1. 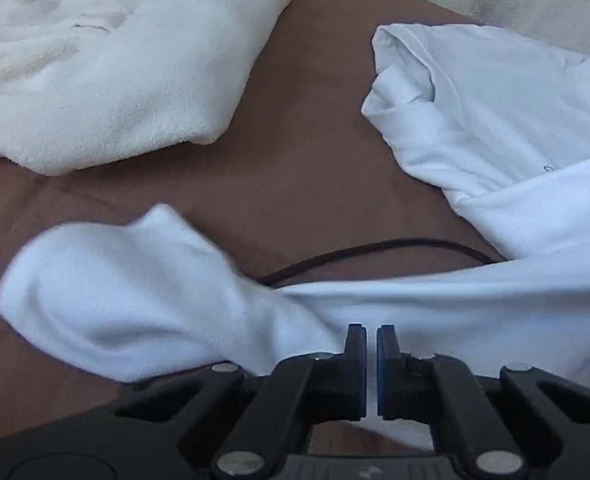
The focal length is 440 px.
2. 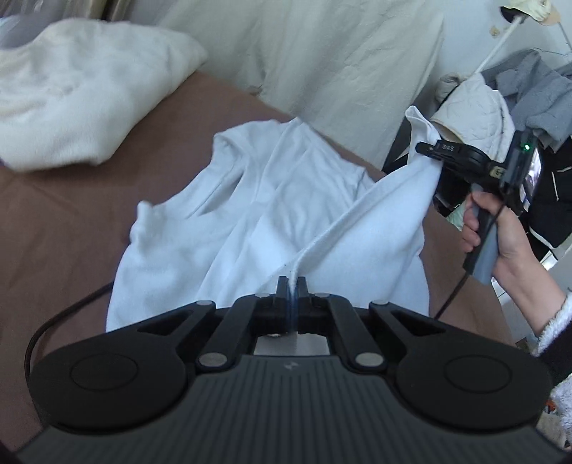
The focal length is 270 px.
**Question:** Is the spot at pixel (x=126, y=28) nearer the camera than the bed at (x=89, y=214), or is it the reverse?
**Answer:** bed at (x=89, y=214)

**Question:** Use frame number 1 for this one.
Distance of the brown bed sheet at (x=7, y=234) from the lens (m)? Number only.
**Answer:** 0.197

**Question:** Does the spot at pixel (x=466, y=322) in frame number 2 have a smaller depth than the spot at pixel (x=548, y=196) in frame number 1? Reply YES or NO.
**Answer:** NO.

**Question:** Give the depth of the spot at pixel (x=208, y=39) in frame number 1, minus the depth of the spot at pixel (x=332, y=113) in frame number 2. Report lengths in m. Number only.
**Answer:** -0.489

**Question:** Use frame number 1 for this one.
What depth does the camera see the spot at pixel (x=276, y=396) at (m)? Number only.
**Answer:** 0.083

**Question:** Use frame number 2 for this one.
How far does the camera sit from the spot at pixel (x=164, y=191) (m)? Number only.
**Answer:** 0.249

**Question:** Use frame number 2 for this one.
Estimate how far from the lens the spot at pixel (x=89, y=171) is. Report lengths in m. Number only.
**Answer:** 0.207

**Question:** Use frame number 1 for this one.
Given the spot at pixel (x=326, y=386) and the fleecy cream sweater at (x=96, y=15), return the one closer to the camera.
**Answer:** spot at pixel (x=326, y=386)

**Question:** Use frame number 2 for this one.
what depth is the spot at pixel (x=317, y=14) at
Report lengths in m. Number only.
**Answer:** 0.523

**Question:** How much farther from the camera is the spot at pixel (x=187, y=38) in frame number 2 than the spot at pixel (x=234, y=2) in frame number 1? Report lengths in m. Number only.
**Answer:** 0.176

